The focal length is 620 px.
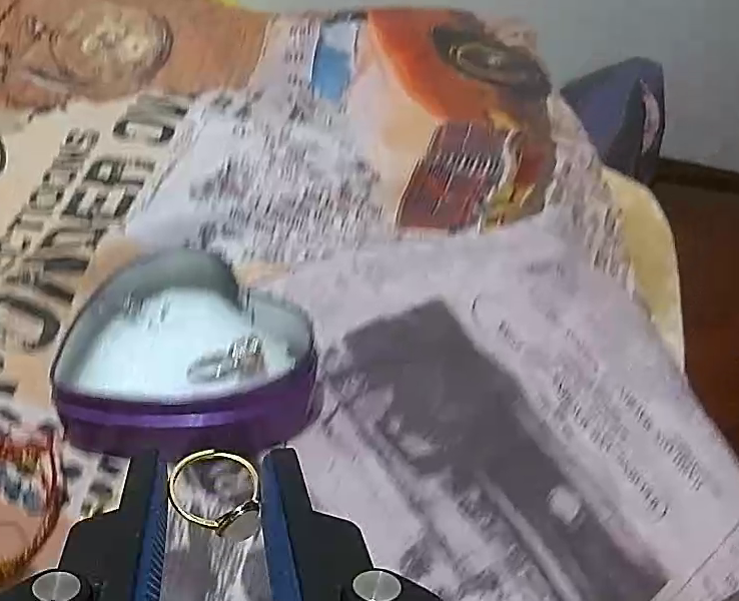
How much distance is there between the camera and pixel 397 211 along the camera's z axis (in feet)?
1.293

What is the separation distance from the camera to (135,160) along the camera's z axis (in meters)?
0.362

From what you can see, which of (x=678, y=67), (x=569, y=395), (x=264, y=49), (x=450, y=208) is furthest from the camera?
(x=678, y=67)

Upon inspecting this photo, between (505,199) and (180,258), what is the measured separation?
253 millimetres

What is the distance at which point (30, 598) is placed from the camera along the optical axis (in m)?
0.066

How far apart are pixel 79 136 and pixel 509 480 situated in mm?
338

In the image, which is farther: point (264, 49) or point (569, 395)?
point (264, 49)

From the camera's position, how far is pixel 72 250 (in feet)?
0.965

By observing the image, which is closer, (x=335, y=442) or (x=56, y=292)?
(x=335, y=442)

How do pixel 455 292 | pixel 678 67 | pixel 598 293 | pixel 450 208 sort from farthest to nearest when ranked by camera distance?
pixel 678 67 > pixel 450 208 > pixel 598 293 > pixel 455 292

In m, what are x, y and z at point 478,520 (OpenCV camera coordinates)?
(0.041, 0.075, 0.206)

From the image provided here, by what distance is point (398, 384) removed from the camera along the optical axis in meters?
0.259

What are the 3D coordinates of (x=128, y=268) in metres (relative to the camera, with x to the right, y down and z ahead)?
(-0.106, -0.015, 0.260)

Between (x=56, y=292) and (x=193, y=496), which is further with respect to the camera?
(x=56, y=292)

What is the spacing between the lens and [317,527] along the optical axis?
94mm

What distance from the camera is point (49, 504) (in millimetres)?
193

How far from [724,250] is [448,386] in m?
1.644

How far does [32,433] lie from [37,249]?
12.6 centimetres

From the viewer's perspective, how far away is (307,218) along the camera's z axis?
362mm

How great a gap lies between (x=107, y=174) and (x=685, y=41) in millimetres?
1655

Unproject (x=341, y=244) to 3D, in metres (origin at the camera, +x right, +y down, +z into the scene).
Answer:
(-0.015, -0.031, 0.346)

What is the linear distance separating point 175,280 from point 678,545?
24.5cm

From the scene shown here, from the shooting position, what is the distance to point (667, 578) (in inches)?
7.60
